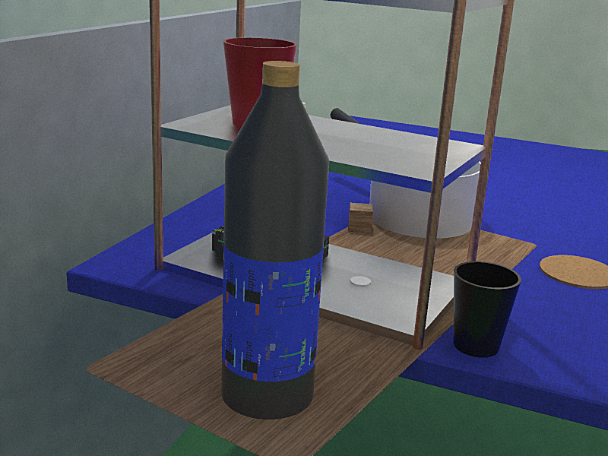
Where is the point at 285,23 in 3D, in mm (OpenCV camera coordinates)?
(-44, -481, 1777)

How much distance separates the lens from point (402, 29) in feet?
13.503

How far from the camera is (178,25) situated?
1.350 meters

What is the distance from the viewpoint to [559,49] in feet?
13.447

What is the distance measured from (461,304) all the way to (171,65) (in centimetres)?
78.1

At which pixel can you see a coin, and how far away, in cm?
(360,280), 93.7 cm

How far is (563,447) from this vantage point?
169.8 cm

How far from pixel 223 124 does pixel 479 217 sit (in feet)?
1.098

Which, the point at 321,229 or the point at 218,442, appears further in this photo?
the point at 218,442

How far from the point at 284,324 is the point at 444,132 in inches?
9.65

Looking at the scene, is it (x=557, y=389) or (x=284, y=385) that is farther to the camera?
(x=557, y=389)

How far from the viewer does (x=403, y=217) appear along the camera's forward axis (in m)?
1.122

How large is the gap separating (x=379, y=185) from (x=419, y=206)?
72 mm

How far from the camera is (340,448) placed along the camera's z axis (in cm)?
165.0

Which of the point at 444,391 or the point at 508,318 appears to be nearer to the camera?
the point at 508,318

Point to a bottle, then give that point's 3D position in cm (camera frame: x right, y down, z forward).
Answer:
(273, 252), at (-2.5, 2.0, 62.4)

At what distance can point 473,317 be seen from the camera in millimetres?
788

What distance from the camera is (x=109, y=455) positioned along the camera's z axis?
4.599 ft

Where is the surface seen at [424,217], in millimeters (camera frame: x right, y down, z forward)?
(177, -15, 1112)
